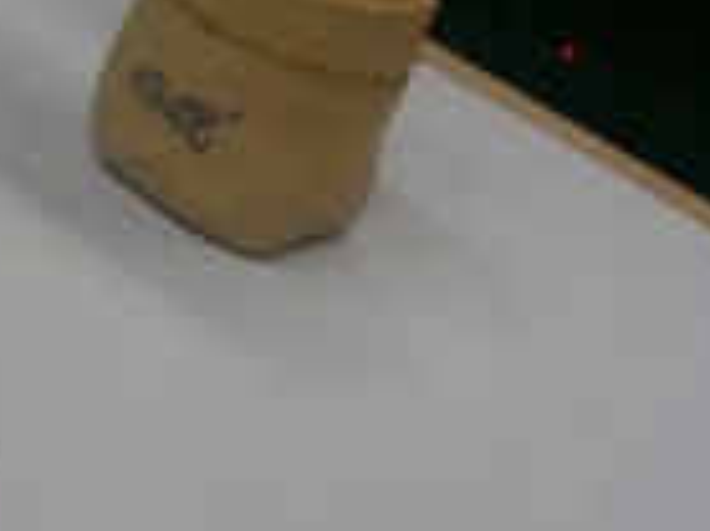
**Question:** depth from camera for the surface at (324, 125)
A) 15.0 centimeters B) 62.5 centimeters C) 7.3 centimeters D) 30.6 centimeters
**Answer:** D

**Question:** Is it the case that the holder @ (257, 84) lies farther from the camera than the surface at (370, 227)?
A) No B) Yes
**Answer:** A

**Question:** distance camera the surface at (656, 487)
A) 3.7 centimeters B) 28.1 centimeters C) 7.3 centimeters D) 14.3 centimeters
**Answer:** B

